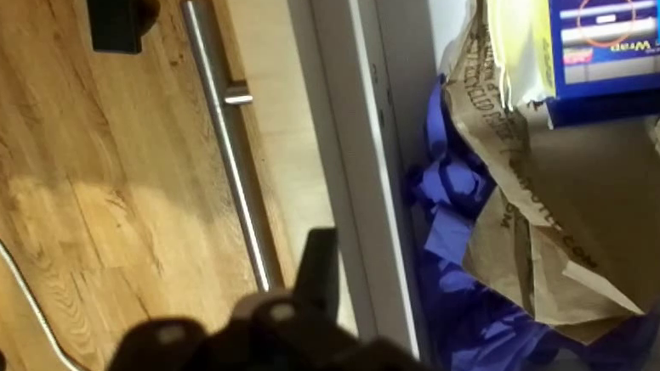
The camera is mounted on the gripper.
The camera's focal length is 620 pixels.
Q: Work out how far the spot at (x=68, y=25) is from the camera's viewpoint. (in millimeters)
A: 1064 millimeters
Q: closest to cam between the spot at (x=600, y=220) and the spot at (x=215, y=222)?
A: the spot at (x=600, y=220)
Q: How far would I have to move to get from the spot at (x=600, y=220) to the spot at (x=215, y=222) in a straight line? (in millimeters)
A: 963 millimeters
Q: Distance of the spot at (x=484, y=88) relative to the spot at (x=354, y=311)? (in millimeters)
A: 104 millimeters
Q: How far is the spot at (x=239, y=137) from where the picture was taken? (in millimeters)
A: 256 millimeters
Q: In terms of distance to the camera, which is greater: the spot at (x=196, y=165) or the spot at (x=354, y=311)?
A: the spot at (x=196, y=165)
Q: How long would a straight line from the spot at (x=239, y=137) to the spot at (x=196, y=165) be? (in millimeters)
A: 884 millimeters
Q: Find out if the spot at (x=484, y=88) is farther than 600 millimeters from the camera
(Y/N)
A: N
